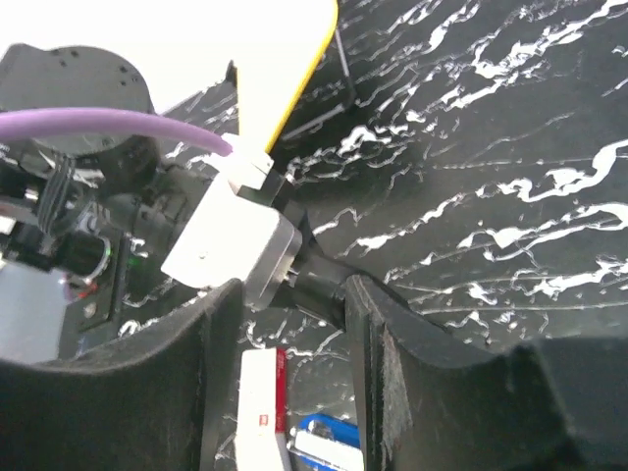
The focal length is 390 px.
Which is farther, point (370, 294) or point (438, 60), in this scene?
point (438, 60)

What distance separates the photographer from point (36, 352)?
56.1 cm

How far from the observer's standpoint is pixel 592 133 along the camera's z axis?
0.291 meters

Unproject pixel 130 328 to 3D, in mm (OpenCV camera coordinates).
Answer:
(-228, 110, 475)

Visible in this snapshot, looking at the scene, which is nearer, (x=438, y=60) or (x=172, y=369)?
(x=172, y=369)

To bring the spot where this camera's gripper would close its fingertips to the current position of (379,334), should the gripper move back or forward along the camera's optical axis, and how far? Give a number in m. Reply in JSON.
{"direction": "back", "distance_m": 0.058}

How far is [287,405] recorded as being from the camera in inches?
12.92

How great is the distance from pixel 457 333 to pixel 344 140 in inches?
9.19

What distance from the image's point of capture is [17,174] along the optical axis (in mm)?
221

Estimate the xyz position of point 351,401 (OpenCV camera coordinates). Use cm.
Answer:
(2.9, 12.8, 30.2)

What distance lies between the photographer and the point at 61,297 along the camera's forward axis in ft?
1.935

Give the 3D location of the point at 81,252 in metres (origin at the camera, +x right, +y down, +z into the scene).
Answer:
(-0.312, 0.018, 0.513)

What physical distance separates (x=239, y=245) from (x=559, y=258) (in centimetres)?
23.2

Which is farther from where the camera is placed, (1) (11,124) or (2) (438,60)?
(2) (438,60)

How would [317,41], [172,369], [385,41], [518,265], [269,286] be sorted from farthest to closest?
[385,41]
[317,41]
[518,265]
[269,286]
[172,369]

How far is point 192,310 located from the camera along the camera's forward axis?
0.102 meters

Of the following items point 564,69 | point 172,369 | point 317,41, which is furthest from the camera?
point 564,69

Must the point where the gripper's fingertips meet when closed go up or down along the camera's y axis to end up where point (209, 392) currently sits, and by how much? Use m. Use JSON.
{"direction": "down", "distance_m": 0.022}

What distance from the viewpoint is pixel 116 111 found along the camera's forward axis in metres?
0.118

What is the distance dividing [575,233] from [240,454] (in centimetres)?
31.3

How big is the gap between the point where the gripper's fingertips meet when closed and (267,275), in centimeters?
1.8

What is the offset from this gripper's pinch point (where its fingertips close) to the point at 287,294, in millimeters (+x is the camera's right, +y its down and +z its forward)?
(-10, 19, 100)

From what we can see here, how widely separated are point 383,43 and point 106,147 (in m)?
0.385

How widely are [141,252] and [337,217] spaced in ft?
0.985

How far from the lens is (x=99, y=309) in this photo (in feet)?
1.691

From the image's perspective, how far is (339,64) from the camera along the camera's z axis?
0.472 m

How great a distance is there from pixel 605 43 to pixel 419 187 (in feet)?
0.615
